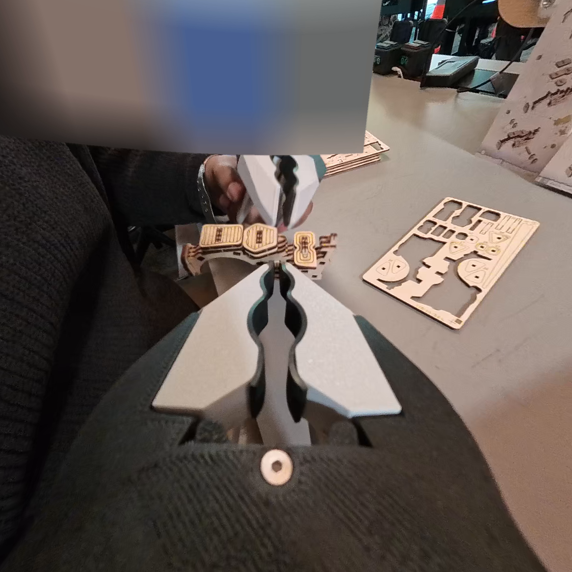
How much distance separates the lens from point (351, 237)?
308 mm

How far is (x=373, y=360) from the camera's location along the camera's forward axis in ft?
0.25

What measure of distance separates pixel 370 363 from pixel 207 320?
0.06 m

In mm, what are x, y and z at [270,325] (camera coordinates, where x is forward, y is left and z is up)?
(246, 15, -37)

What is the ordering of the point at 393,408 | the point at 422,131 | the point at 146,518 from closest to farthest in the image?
the point at 146,518 → the point at 393,408 → the point at 422,131

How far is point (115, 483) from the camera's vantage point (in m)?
0.05

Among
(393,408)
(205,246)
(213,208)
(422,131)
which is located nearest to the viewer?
(393,408)

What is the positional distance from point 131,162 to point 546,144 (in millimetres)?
474

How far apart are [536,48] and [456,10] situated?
6.982ft

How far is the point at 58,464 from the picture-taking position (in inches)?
6.21

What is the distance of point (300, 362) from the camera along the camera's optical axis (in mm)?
76

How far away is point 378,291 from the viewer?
25.2 centimetres

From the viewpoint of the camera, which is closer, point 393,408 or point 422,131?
point 393,408

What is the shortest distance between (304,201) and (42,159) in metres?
0.17

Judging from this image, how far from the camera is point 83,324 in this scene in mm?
186

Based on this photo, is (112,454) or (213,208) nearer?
(112,454)

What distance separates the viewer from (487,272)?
0.24 metres

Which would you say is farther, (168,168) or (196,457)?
(168,168)

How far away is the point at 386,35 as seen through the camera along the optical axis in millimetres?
2231

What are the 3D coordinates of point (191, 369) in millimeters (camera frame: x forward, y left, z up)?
(73, 27, -24)

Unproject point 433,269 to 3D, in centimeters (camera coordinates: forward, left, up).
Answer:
(25.5, -14.0, 1.5)

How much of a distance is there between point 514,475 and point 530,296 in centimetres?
14.1

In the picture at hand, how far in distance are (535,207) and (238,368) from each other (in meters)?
0.37
